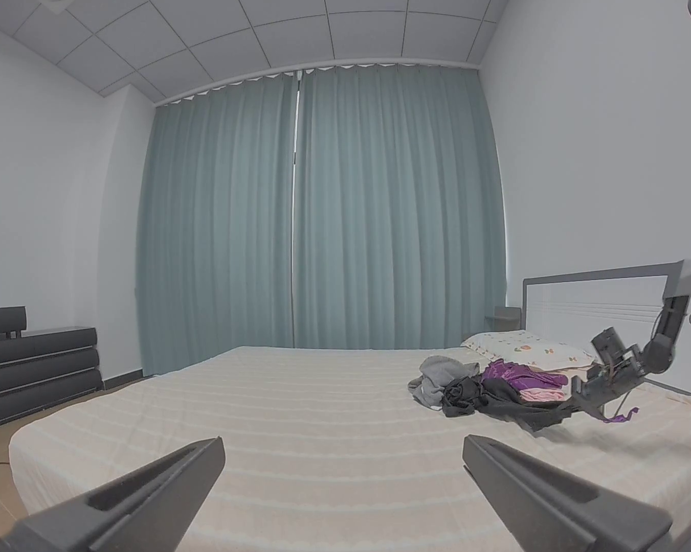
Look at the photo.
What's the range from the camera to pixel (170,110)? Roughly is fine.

2.3 m

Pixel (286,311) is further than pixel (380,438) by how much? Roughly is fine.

1.5 m

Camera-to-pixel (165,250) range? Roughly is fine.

2.2 m

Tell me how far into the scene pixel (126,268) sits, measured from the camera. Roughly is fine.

2.1 m

